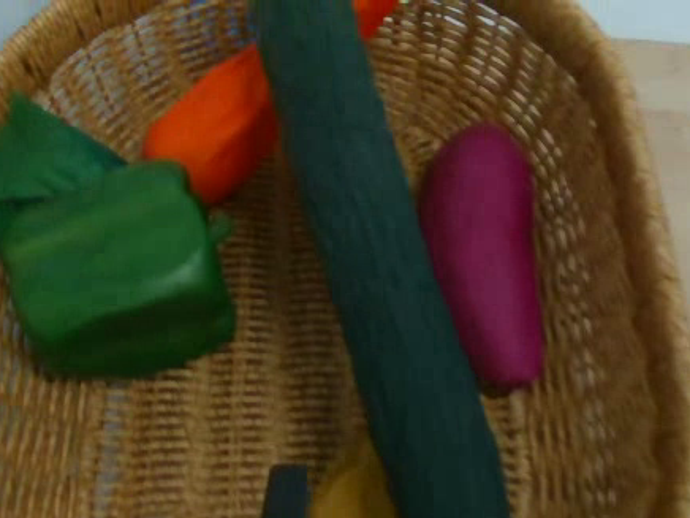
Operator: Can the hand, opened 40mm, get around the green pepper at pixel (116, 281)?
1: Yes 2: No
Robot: 2
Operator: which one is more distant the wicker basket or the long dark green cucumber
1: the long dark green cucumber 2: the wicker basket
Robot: 2
